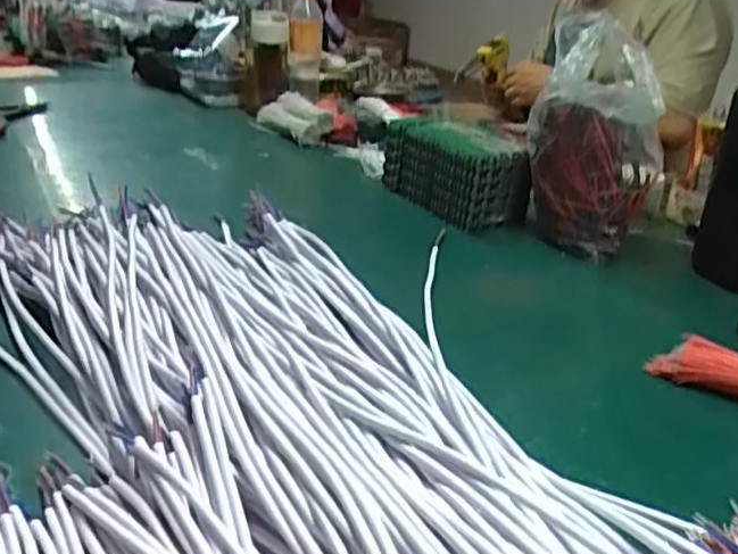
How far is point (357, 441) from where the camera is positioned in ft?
1.410

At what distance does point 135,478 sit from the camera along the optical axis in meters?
0.433

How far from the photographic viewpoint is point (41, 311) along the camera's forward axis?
64.4cm

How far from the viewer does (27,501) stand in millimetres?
440

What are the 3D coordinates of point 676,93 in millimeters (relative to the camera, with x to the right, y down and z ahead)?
(491, -292, 1158)

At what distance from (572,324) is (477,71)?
0.895 m

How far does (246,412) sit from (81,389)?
0.161 metres

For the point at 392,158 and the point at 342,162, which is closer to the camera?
the point at 392,158

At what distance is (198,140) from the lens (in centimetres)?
136.7

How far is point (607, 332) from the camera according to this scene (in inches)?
31.12

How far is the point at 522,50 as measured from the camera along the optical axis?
144.9cm

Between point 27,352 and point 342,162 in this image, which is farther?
point 342,162

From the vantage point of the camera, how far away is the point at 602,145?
0.803m

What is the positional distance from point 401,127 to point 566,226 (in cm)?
29.7

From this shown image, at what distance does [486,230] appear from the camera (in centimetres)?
91.9

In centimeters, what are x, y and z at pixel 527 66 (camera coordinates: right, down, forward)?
(30.6, -40.6, 141.5)

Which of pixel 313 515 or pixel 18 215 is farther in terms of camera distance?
pixel 18 215

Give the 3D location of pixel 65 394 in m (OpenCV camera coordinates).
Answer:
(-0.221, 0.086, 0.547)

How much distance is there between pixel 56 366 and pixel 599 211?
581 millimetres

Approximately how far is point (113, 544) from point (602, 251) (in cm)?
61.9

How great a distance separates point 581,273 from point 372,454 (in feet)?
1.578

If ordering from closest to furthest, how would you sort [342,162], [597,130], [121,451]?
1. [121,451]
2. [597,130]
3. [342,162]

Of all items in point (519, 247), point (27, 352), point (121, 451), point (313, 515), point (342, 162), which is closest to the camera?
point (313, 515)
